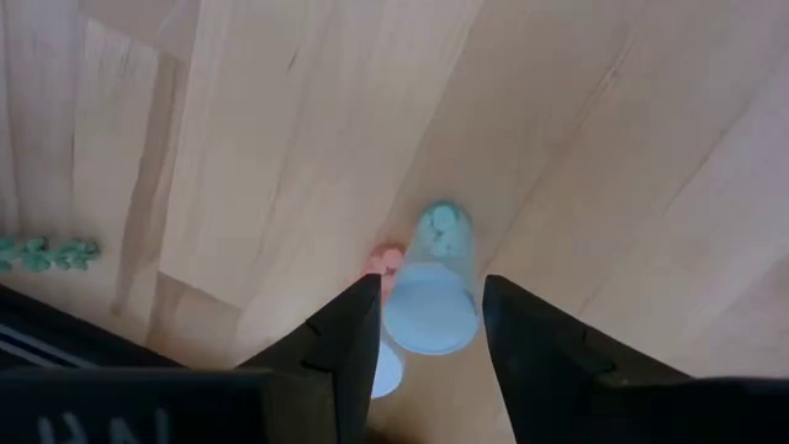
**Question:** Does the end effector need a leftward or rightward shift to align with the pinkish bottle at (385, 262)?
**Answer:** left

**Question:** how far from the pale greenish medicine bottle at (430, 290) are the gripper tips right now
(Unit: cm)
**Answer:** 0.4 cm

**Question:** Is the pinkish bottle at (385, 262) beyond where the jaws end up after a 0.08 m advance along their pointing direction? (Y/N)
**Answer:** N

